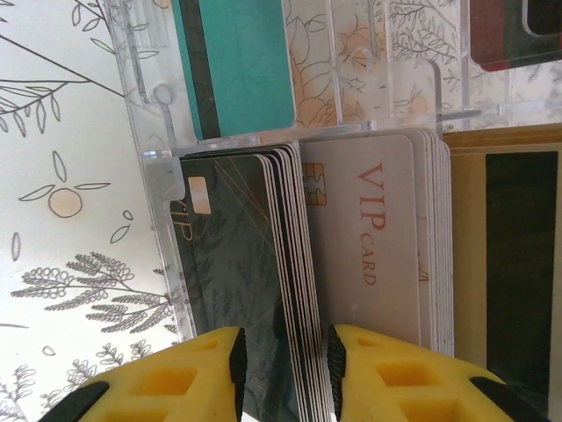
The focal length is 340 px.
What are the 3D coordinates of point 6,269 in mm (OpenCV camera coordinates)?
(-84, 18, 102)

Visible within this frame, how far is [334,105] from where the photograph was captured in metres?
0.150

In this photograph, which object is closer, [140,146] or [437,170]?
[437,170]

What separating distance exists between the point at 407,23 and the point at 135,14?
123 mm

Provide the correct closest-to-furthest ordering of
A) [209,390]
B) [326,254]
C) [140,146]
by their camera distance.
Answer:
[209,390], [326,254], [140,146]

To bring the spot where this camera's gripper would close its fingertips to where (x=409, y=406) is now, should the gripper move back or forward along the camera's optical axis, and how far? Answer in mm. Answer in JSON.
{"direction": "back", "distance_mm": 36}

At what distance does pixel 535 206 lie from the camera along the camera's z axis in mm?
73

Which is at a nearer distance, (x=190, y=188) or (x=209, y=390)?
(x=209, y=390)

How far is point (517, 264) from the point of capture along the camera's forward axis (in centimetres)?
7.9

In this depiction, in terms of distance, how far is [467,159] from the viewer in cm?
7.8

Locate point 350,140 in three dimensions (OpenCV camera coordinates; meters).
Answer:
(0.015, -0.016, 0.079)

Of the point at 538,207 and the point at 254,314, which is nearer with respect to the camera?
the point at 538,207

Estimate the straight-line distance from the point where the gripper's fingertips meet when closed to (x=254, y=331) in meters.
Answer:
0.010

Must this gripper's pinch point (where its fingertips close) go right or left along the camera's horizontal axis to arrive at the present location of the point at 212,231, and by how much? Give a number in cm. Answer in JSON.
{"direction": "left", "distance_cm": 2.2}

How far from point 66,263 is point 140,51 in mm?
73

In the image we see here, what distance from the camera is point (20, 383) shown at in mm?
108

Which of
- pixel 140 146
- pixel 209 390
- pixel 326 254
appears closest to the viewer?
pixel 209 390

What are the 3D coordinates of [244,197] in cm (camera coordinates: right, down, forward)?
(-1.0, -0.3, 8.6)

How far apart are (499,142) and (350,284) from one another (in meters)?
0.047

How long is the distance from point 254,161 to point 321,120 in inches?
3.01

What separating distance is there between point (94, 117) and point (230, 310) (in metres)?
0.074

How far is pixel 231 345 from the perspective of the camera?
0.077 meters

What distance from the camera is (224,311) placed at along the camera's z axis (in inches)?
4.13

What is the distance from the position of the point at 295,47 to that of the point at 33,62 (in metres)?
0.090

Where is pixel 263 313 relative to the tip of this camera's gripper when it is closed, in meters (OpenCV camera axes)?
(-0.006, -0.008, -0.001)

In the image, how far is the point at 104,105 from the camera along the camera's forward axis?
109 mm

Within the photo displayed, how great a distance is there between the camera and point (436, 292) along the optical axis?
77mm
